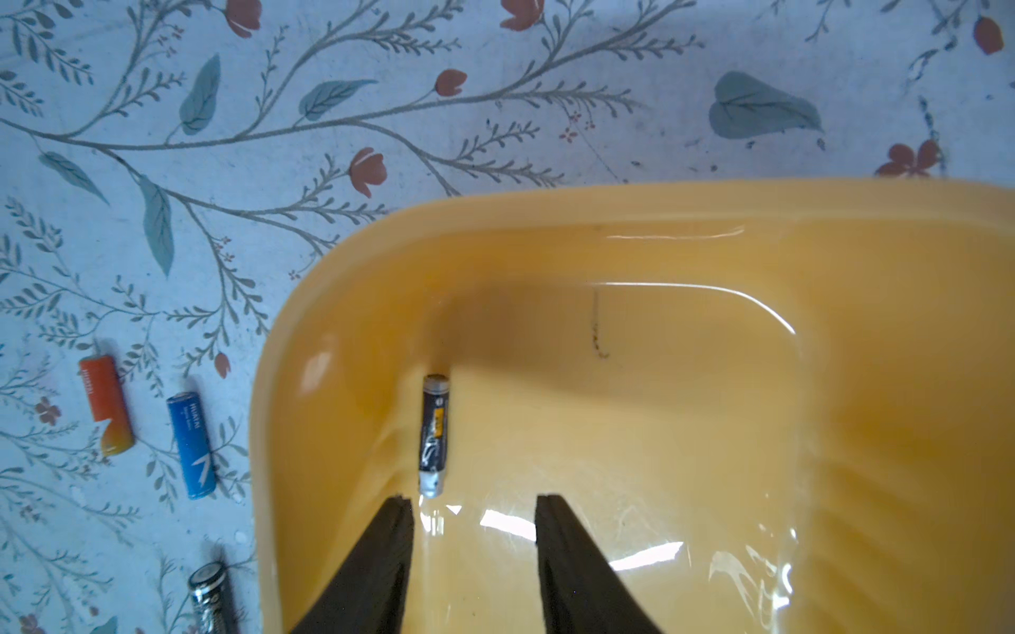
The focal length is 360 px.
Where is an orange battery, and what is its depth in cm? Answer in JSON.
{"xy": [100, 377], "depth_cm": 16.3}
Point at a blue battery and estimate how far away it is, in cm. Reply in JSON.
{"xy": [185, 403], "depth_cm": 15.4}
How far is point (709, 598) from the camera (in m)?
0.12
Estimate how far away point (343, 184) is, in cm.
13.6
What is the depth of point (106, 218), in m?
0.16
